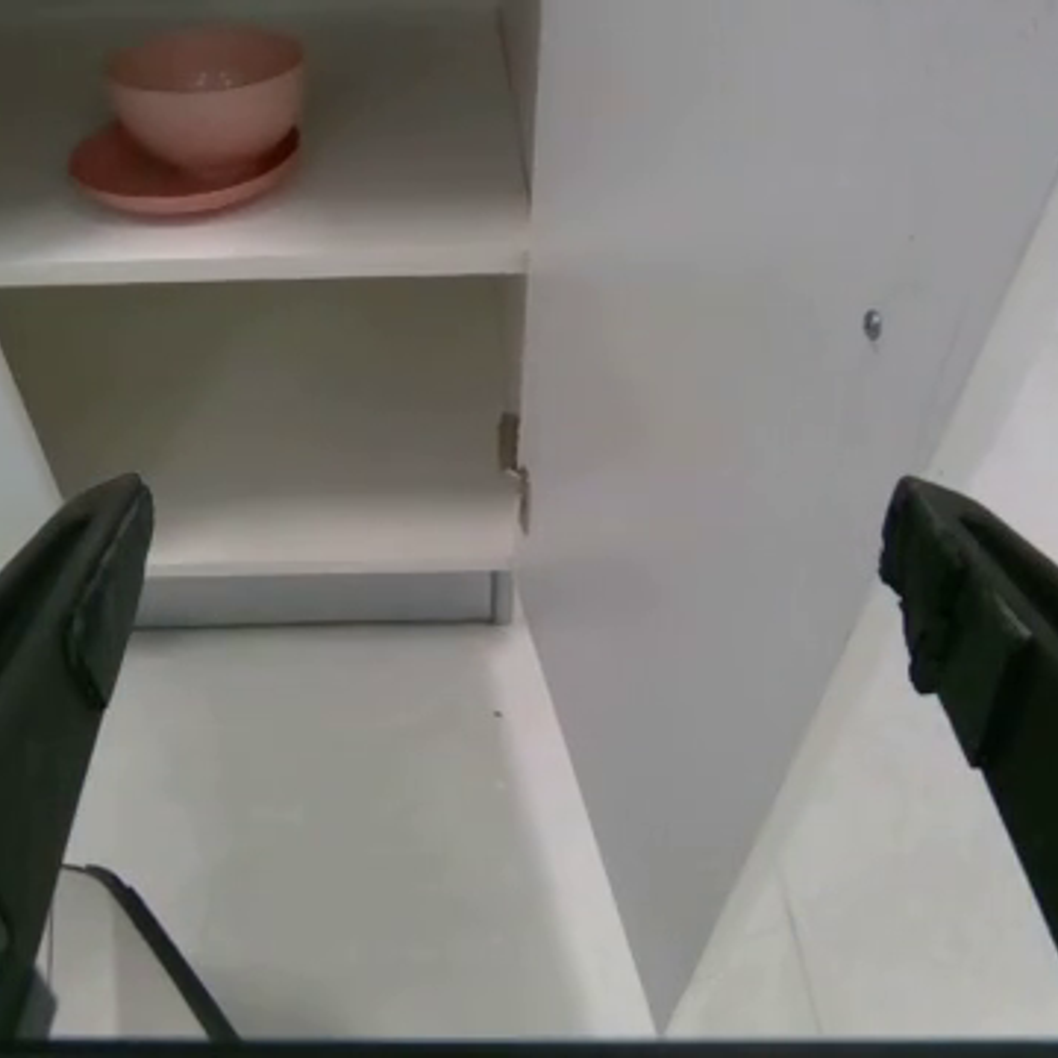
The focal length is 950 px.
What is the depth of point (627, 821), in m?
0.596
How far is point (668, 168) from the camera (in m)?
0.391
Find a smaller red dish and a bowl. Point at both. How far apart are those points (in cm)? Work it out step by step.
Smaller red dish: pixel (124, 177), depth: about 67.4 cm
Bowl: pixel (210, 121), depth: about 64.1 cm
Difference in the image plane: about 7.5 cm
Depth difference = 67.4 - 64.1 = 3.3 cm
Distance = sqrt(difference in the image plane^2 + depth difference^2) = sqrt(7.5^2 + 3.3^2) = 8.2 cm
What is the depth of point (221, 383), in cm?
95.3
